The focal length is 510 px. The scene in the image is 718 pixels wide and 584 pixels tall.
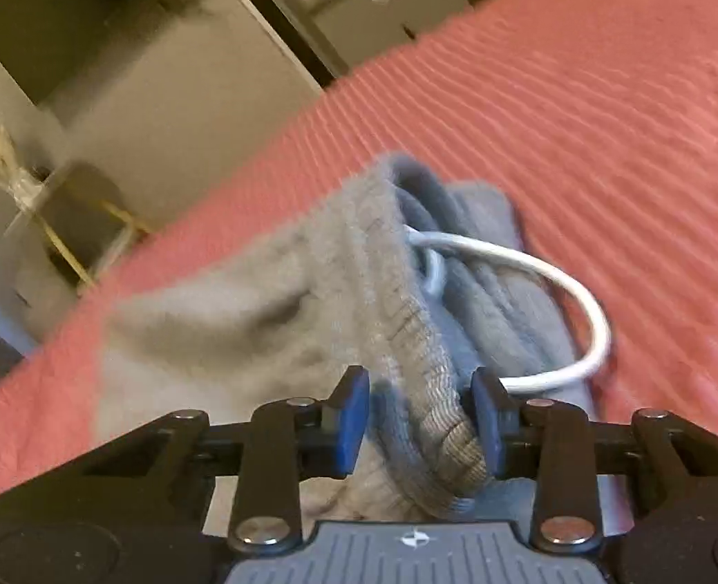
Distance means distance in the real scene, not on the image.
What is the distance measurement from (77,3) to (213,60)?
63.6 centimetres

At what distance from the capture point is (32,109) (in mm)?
1838

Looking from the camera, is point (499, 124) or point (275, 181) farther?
point (275, 181)

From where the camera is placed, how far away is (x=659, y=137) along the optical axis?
257 mm

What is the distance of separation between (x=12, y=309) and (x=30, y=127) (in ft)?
3.467

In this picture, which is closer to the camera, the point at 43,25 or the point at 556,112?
the point at 556,112

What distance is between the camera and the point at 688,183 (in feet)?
0.747

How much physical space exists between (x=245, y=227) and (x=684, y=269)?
41.8cm

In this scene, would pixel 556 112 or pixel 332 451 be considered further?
pixel 556 112

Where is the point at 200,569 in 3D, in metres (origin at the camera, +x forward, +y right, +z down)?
(0.055, -0.020, 0.034)

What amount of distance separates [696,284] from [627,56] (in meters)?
0.220

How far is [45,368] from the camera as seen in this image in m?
0.736

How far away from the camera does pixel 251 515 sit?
65 mm

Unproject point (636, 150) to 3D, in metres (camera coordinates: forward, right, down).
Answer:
(0.263, 0.162, -0.083)

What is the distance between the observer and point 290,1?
163.1 cm

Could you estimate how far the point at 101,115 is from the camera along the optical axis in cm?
191.3

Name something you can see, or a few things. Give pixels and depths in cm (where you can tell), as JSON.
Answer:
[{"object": "small side table", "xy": [63, 220], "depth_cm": 212.0}, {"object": "ribbed waistband", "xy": [409, 330]}]

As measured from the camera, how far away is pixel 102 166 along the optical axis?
2050 millimetres
